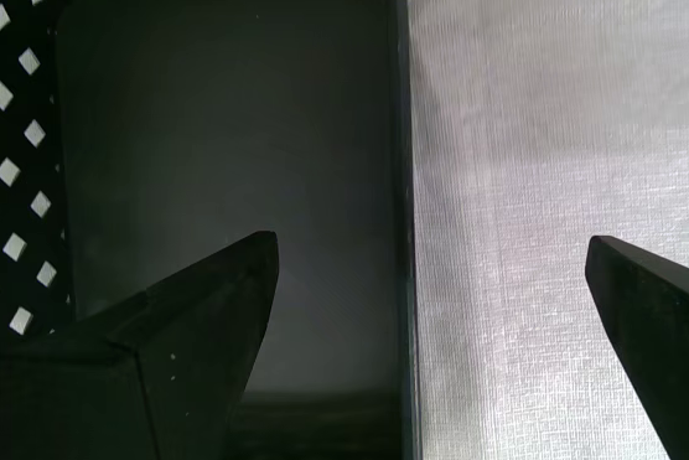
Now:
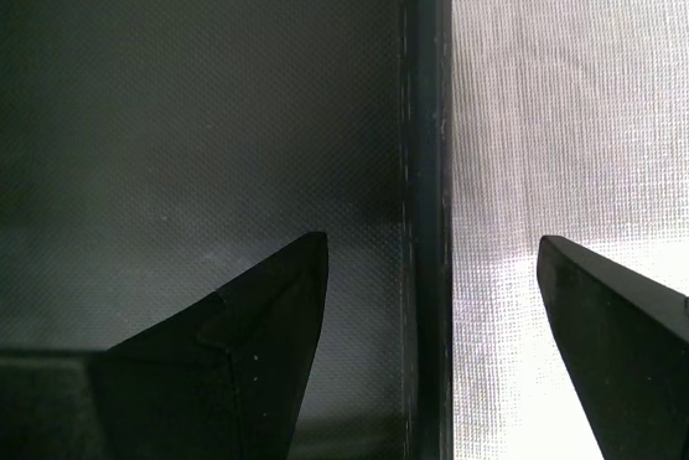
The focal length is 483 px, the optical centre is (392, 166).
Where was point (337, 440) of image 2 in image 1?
[355, 410]
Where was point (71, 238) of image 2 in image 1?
[158, 255]
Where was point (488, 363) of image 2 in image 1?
[470, 351]
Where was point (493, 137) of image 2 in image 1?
[470, 178]
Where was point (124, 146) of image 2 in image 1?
[196, 187]
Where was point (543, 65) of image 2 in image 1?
[507, 123]
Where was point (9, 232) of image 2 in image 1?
[115, 250]
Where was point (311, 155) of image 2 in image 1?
[333, 193]
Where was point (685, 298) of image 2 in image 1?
on the gripper
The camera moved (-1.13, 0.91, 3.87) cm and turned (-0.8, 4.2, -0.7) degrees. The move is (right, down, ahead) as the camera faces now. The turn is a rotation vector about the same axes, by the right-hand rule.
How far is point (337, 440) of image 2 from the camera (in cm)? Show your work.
In image 1: (355, 410)
Lens distortion: small
With the camera's turn undone = (355, 410) rotated by (0.8, -4.2, 0.7) degrees = (317, 403)
Shift in y = 403 - 440 = -37 px
Pixels from centre = 403 - 166 = 237 px
Depth = (focal length * move down - pixels from centre * move ahead) / shift = (483 * 0.91 - 237 * 3.87) / (-37) = (439.53 - 917.19) / (-37) = -477.66 / (-37) = 12.9 cm
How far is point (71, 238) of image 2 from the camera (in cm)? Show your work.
In image 1: (158, 255)
Lens distortion: small
With the camera's turn undone = (158, 255) rotated by (0.8, -4.2, 0.7) degrees = (112, 248)
Shift in x = 112 - 71 = 41 px
Pixels from centre = 112 - 392 = -280 px
Depth = (focal length * move right - pixels from centre * move ahead) / shift = (483 * (-1.13) - (-280) * 3.87) / 41 = (-545.79 - (-1083.6)) / 41 = 537.81 / 41 = 13.1 cm
